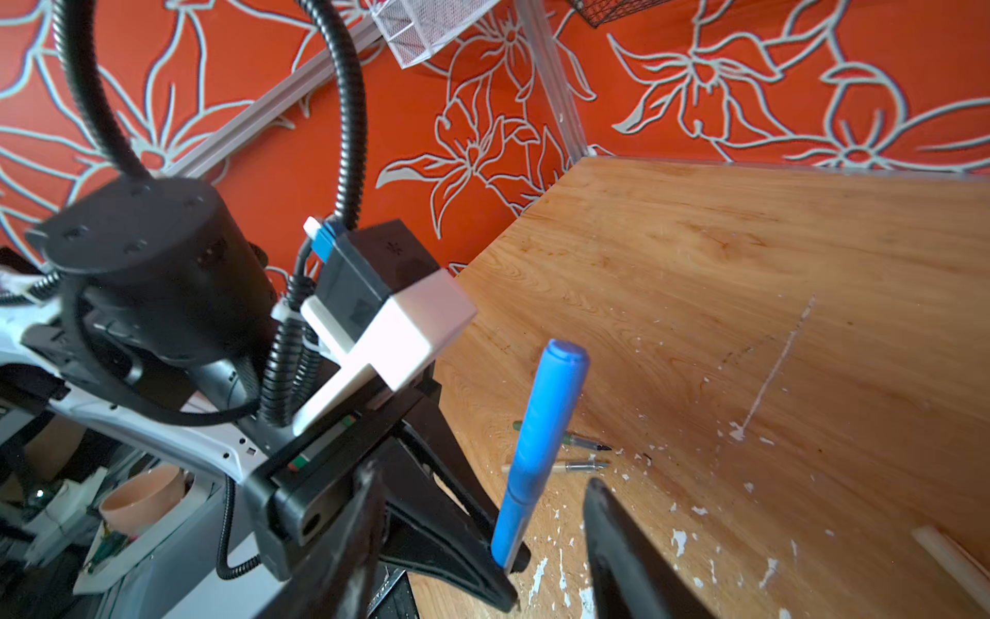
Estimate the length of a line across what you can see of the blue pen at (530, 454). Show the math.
Physical span ~ 1.1 cm
Edges: (516, 450), (553, 462)
Apparent span = sqrt((553 - 516)**2 + (462 - 450)**2) = 39 px
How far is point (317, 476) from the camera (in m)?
0.135
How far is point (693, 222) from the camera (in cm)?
52.3
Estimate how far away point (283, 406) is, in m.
0.141
